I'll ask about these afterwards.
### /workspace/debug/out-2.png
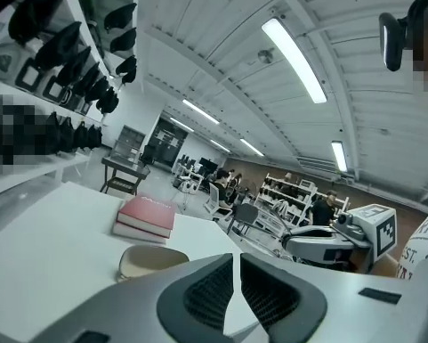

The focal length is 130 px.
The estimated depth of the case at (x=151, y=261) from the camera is 0.27 metres.
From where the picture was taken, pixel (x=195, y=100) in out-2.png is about 4.08 metres away.
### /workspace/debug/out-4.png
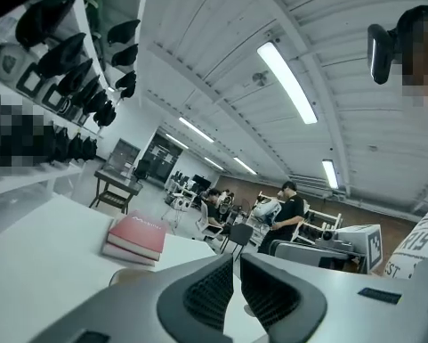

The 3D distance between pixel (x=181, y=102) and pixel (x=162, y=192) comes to 3.27 metres.
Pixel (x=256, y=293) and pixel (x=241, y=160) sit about 4.57 metres from each other.
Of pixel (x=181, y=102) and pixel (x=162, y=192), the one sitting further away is pixel (x=162, y=192).
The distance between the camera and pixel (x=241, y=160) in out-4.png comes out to 4.52 metres.
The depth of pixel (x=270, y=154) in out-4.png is 3.47 metres.
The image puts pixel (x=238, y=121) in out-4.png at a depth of 2.89 metres.
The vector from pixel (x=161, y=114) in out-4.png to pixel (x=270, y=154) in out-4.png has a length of 3.99 metres.
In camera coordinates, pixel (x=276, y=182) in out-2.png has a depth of 4.12 metres.
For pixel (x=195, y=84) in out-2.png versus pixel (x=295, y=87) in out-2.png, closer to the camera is pixel (x=295, y=87) in out-2.png.
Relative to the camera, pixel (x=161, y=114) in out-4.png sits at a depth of 4.72 metres.
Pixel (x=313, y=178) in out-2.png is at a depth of 3.53 metres.
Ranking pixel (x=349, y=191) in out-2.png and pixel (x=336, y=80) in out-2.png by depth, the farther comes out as pixel (x=349, y=191) in out-2.png.
